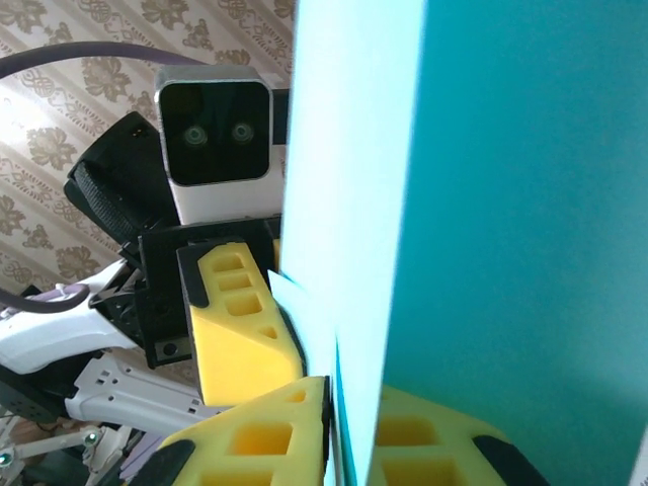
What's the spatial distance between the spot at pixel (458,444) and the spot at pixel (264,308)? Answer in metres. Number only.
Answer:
0.078
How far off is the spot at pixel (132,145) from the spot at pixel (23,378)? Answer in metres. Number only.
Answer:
0.319
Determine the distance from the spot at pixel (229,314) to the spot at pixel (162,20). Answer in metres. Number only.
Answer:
0.637
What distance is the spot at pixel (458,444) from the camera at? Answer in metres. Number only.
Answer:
0.061
